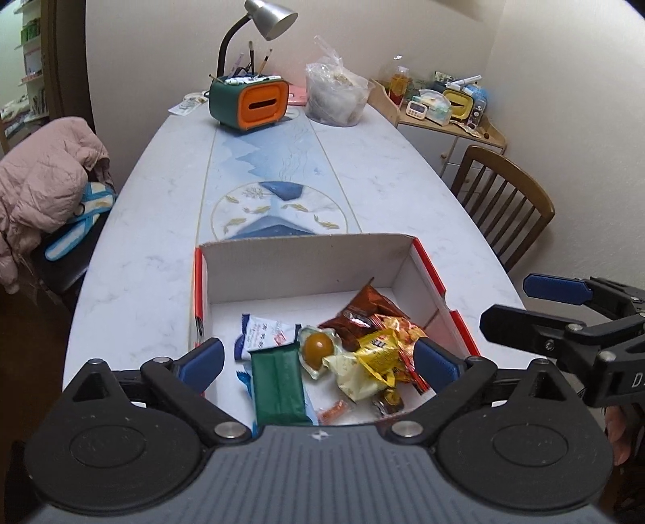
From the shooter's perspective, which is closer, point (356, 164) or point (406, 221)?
point (406, 221)

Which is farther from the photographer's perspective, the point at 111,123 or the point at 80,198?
the point at 111,123

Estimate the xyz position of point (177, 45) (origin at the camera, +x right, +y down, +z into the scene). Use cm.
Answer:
(-55.8, -87.9, 84.7)

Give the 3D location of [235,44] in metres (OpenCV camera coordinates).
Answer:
(-0.330, -0.879, 0.913)

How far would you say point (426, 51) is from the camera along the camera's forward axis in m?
1.033

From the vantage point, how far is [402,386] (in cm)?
34.7

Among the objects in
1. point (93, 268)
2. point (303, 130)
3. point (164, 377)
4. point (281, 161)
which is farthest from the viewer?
point (303, 130)

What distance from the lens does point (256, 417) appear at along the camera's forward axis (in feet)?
0.833

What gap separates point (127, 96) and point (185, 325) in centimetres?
118.7

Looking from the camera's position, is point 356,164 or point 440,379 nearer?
point 440,379

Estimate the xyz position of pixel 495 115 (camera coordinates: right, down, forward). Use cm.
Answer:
(84.8, -73.8, 113.8)

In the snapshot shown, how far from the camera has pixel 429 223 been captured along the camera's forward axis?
1.972 feet

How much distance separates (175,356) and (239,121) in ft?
2.026

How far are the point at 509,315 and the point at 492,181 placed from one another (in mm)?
1185

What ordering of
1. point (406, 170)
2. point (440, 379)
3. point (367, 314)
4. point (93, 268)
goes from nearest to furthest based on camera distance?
point (440, 379), point (367, 314), point (93, 268), point (406, 170)

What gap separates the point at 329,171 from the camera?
0.678m

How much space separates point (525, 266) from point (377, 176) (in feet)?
2.848

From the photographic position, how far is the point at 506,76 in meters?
0.994

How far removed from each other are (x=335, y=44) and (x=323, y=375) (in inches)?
48.16

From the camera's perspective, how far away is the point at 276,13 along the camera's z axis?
668 millimetres

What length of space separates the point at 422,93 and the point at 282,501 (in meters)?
1.333

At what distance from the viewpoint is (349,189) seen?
0.635m

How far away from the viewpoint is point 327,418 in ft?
0.995
